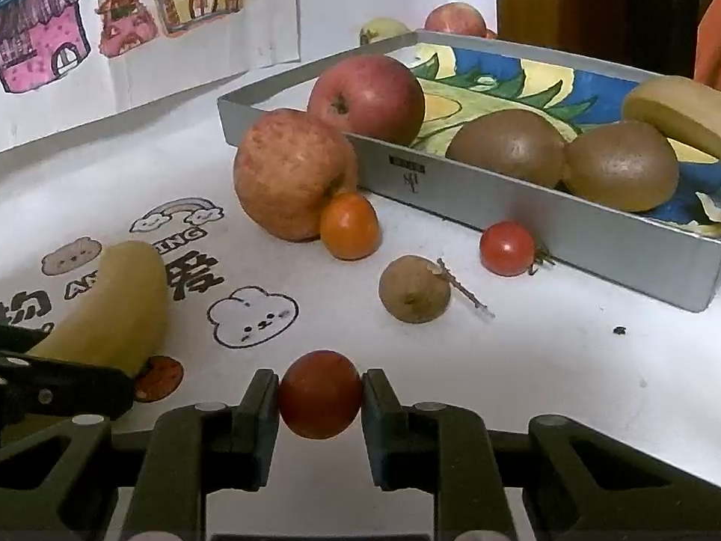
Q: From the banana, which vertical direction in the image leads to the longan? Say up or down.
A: down
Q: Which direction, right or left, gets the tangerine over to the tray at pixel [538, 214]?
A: right
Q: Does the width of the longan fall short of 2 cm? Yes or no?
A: no
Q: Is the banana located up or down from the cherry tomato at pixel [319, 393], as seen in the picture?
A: up
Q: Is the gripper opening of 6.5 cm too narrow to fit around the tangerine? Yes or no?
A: no
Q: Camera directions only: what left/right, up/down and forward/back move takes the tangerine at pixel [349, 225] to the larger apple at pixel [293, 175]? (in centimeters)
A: 2.6 cm left, then 2.4 cm up, then 0.2 cm back
